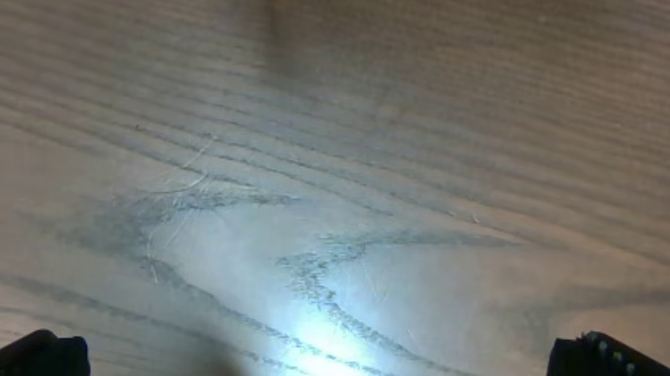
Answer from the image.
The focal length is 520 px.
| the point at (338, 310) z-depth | 251 mm. |
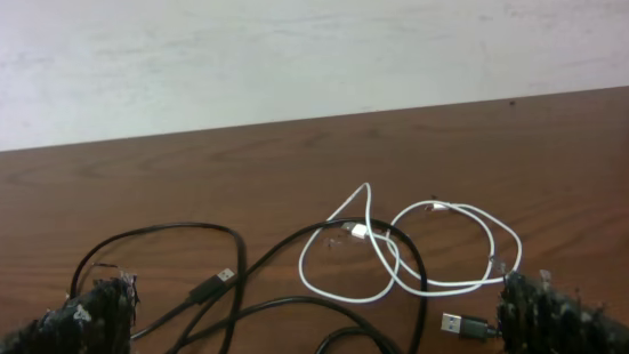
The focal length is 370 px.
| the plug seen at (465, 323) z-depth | 264 mm. |
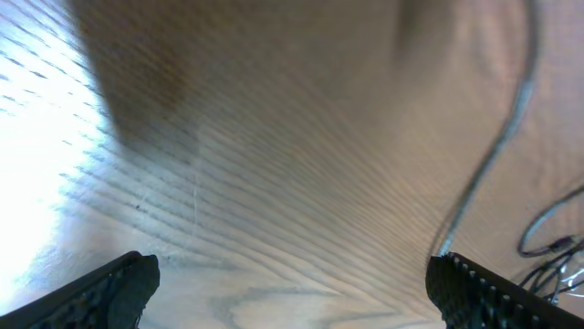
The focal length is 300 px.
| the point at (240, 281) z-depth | 193 mm. |
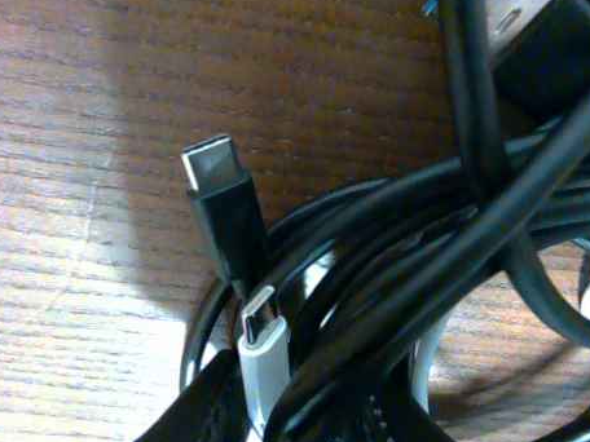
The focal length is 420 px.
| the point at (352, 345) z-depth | 73 mm. |
